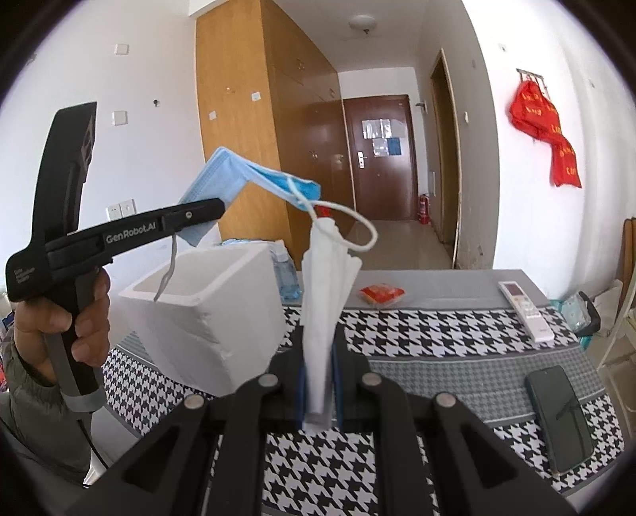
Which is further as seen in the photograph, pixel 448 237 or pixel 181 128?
pixel 448 237

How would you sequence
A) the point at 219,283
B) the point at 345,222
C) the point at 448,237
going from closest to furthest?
the point at 219,283 → the point at 448,237 → the point at 345,222

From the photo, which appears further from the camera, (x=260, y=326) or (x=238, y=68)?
(x=238, y=68)

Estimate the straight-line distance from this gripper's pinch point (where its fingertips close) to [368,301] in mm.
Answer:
344

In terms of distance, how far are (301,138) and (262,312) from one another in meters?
1.719

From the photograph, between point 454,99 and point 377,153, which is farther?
point 377,153

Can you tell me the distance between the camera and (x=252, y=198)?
4.998 feet

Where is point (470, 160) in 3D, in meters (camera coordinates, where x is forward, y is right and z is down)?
(1.370, 1.087, -0.785)

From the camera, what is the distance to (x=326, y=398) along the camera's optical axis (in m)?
0.093

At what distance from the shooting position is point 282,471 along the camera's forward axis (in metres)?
0.188

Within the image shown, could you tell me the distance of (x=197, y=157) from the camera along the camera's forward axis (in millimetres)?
1409

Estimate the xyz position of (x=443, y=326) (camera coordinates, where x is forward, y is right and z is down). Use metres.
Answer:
(0.360, 0.208, 0.094)

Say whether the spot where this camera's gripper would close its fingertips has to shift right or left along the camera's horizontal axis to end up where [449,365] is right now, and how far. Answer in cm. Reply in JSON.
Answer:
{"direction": "right", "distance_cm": 18.1}

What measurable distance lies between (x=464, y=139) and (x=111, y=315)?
2508mm

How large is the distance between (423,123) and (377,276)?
352.8 centimetres

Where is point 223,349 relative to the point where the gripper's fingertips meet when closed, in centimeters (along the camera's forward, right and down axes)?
(11.3, -10.4, 4.9)

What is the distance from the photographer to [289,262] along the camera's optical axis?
1.598 feet

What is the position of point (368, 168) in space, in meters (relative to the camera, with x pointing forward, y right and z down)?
(3.510, 0.784, -1.587)

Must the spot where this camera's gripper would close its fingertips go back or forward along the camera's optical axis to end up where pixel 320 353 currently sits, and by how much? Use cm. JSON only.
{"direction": "back", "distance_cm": 2.9}

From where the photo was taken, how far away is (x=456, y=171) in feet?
7.153

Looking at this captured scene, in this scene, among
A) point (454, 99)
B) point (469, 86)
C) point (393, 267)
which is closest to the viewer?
point (469, 86)

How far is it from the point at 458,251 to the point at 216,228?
2033 millimetres

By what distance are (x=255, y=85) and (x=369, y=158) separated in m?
2.627

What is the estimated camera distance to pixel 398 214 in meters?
3.697

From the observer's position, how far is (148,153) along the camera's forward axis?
3.369 ft

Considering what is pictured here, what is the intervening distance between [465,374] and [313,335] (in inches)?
10.94

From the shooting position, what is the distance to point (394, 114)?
3009 mm
